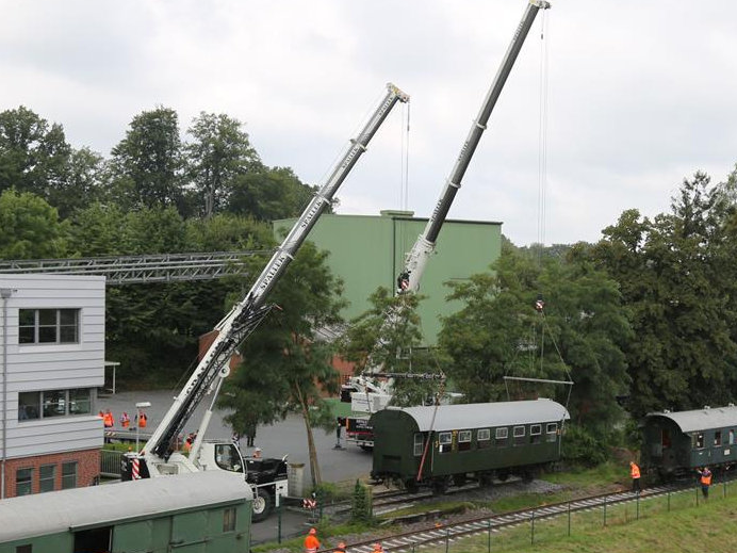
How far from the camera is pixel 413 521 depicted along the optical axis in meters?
31.7

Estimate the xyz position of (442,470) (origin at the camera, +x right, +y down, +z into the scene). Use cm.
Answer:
(246, 644, 3365)

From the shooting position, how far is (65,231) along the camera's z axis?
7055 centimetres

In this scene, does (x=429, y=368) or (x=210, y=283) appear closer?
(x=429, y=368)

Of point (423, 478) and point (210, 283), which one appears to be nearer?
point (423, 478)

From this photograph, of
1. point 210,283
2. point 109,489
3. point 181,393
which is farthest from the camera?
point 210,283

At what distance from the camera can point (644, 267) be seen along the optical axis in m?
45.5

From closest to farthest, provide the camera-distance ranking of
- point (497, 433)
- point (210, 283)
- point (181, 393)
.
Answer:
point (181, 393)
point (497, 433)
point (210, 283)

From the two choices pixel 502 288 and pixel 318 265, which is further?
pixel 502 288

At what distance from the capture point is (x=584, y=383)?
41371 millimetres

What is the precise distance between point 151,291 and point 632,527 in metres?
40.5

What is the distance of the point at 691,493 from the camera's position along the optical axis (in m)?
36.8

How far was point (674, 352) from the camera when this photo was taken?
4430 centimetres

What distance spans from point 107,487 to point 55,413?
1011cm

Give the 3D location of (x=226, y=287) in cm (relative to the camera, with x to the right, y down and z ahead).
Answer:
(-928, 69, 6721)

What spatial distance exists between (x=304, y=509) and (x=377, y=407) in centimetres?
765

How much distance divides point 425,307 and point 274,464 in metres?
26.7

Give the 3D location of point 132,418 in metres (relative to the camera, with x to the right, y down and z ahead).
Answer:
(-12.11, 7.29, 53.23)

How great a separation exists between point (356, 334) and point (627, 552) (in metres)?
12.1

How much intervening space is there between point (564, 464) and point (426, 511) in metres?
11.0

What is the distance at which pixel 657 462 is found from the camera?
39670 millimetres

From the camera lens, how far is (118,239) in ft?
223

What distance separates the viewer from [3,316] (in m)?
31.0
